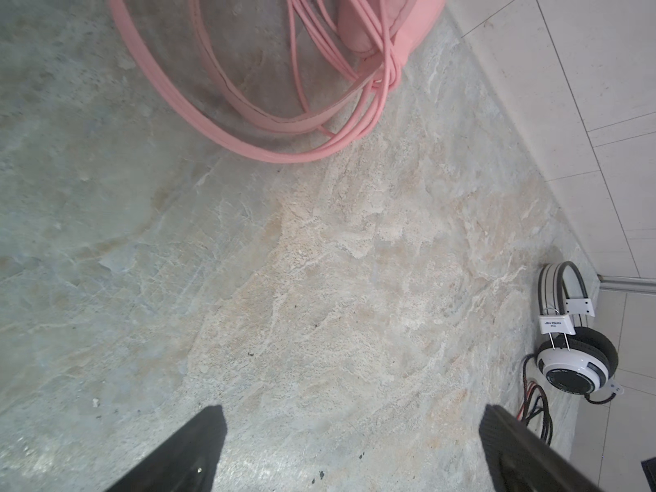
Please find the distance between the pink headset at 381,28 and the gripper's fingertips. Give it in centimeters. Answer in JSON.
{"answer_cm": 21.7}
